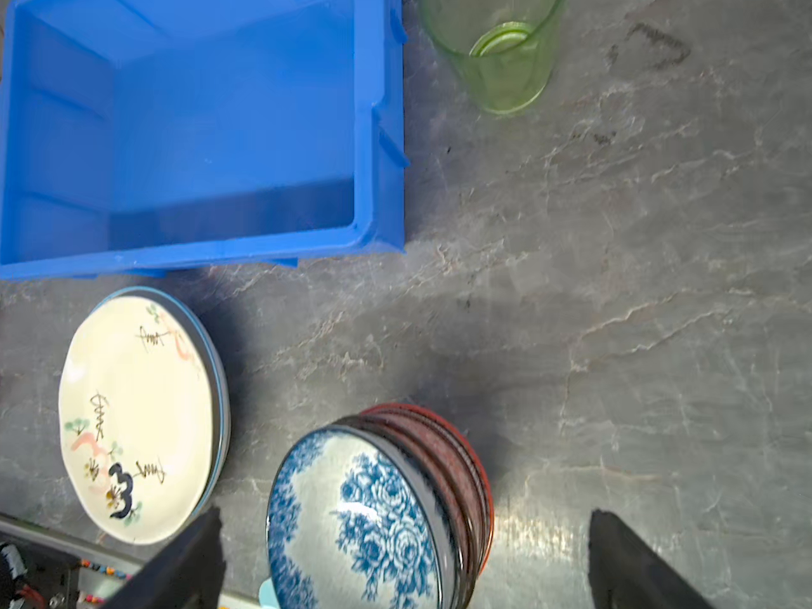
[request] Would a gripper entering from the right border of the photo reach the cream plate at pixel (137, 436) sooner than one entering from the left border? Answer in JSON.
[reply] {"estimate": "no"}
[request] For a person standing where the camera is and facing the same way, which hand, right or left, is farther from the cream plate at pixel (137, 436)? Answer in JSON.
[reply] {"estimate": "right"}
